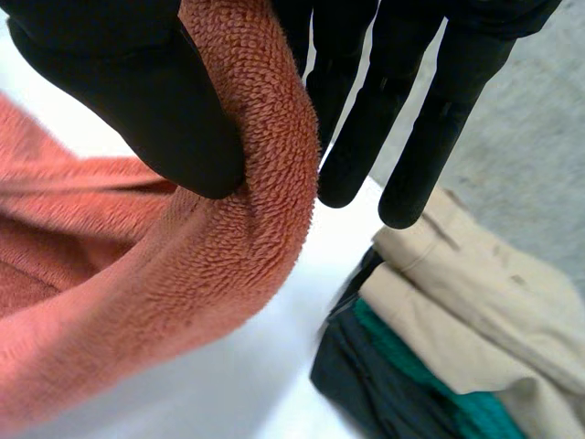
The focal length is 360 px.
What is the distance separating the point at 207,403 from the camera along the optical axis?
10.25 inches

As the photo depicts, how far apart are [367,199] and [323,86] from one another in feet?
1.630

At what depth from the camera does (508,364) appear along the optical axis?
248mm

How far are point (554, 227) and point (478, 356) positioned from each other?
435mm

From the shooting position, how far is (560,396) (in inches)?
9.56

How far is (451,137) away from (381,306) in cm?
18.3

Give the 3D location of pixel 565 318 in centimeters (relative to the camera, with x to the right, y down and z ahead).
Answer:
(21.1, 7.8, 27.2)

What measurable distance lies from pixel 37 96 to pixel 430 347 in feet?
1.492

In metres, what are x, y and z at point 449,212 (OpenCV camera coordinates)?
(0.136, -0.003, 0.305)

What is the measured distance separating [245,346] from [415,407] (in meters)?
0.147

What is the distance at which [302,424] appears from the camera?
0.936ft

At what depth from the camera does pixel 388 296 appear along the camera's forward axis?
0.926 feet

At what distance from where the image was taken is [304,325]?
0.356 m

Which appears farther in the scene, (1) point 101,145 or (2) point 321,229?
(2) point 321,229

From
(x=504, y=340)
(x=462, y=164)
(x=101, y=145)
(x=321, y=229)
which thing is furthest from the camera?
(x=462, y=164)

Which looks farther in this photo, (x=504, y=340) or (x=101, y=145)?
(x=101, y=145)

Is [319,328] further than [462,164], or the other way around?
[462,164]

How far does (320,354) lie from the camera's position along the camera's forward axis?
330 millimetres

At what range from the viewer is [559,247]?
0.573 metres

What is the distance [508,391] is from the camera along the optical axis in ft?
0.841

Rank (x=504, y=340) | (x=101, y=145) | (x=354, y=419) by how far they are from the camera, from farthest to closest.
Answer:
1. (x=101, y=145)
2. (x=354, y=419)
3. (x=504, y=340)

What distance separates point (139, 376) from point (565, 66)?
0.637 metres

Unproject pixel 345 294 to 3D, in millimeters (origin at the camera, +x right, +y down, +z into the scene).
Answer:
(60, 82, 380)
